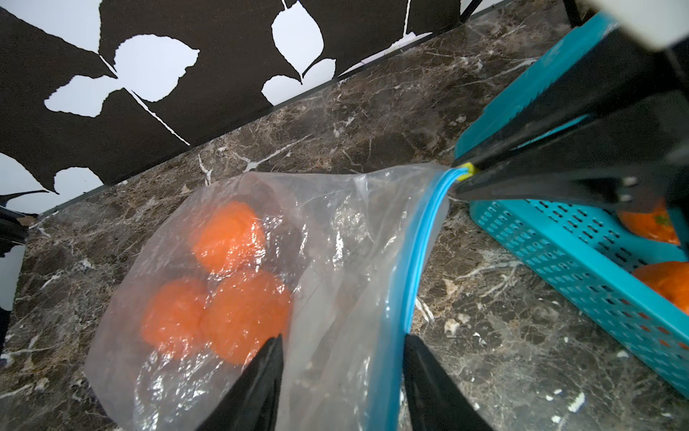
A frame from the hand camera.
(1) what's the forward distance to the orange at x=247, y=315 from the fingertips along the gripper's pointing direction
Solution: 96 mm
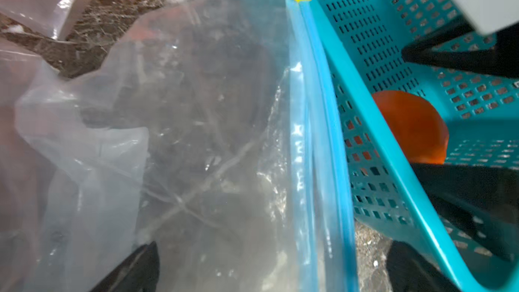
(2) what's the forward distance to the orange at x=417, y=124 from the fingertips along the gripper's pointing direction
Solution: 109 mm
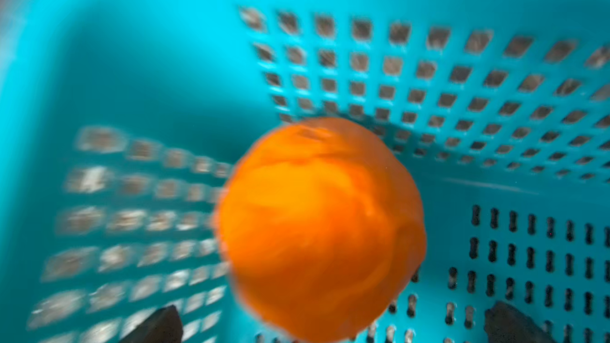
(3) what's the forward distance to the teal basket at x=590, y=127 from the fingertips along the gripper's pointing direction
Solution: 37 mm
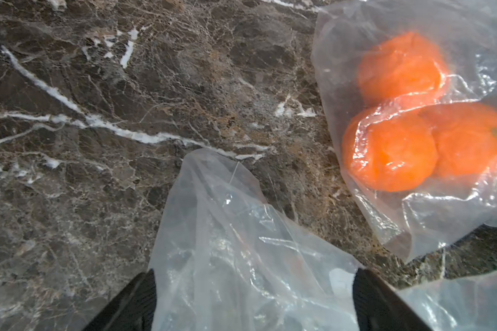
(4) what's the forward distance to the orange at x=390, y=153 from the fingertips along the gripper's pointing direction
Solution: 111 mm
